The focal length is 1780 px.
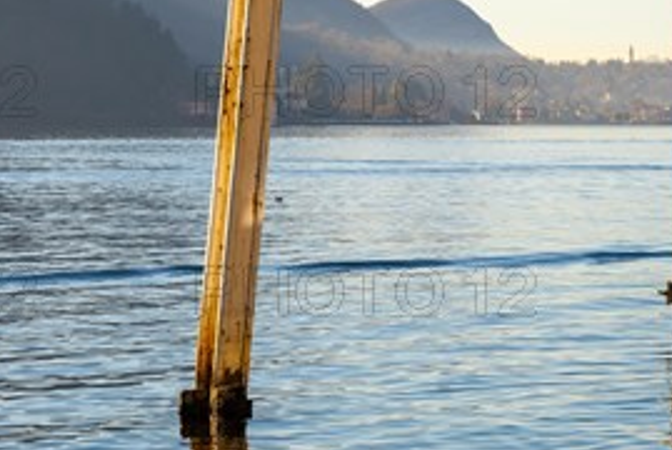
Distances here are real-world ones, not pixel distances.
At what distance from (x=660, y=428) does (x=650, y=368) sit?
5.71m

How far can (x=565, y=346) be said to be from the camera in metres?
30.7

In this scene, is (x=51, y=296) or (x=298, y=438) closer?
(x=298, y=438)

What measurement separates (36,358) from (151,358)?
1890 mm

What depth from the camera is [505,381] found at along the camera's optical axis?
85.9 ft

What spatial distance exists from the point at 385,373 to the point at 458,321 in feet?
26.5

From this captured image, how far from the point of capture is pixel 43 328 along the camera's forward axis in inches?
1351

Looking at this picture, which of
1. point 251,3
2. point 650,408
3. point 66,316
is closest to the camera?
point 251,3

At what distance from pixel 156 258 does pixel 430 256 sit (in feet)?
28.3

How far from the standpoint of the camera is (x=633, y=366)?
27641 mm

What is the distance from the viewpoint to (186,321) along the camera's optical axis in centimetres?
3592

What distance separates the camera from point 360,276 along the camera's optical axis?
48.2m

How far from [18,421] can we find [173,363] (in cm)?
588

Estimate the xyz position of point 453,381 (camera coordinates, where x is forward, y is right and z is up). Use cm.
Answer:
(2631, 174, -231)

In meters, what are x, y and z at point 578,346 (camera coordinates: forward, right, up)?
(30.67, 4.19, -2.10)

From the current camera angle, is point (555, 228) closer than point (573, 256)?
No

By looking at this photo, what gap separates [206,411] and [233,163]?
3041 millimetres

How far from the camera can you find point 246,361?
1991 centimetres

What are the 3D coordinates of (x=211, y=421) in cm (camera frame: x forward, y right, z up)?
(1997, -138, -218)

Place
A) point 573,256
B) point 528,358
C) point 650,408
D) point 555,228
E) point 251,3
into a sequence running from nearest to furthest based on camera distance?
point 251,3 → point 650,408 → point 528,358 → point 573,256 → point 555,228

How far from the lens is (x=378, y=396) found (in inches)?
984

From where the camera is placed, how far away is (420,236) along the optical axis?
65.7 metres
